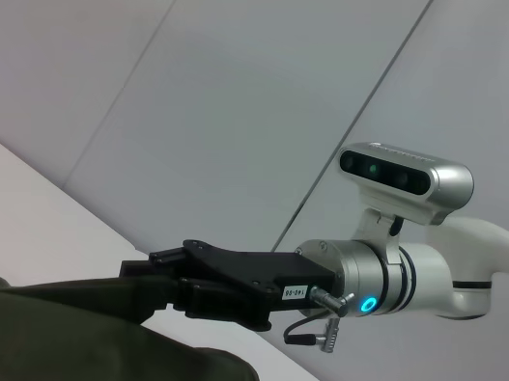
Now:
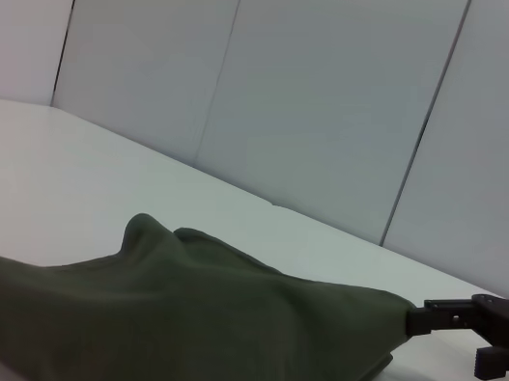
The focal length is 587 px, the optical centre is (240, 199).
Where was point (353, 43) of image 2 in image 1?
[252, 113]
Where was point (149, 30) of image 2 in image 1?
[50, 37]
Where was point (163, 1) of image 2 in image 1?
[74, 14]
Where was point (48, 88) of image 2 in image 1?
out of view
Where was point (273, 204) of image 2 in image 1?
[136, 248]
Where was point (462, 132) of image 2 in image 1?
[330, 224]
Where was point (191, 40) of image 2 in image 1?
[93, 61]
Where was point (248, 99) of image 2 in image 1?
[137, 137]
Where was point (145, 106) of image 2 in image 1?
[25, 113]
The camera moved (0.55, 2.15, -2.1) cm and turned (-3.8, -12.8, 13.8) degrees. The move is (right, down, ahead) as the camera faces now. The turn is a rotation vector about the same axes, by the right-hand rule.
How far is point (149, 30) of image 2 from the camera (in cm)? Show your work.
In image 1: (50, 37)
Lens distortion: small
Corrected for the turn = (50, 37) rotated by (3.8, 12.8, -13.8) degrees = (148, 37)
Shift in y = 37 - 30 = 7 px, too small to triangulate
Depth ≈ 115.2 cm
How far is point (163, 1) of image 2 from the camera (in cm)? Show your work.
In image 1: (74, 14)
Lens distortion: small
Corrected for the turn = (74, 14) rotated by (3.8, 12.8, -13.8) degrees = (164, 9)
Shift in y = 9 - 1 = 8 px, too small to triangulate
Depth ≈ 112.6 cm
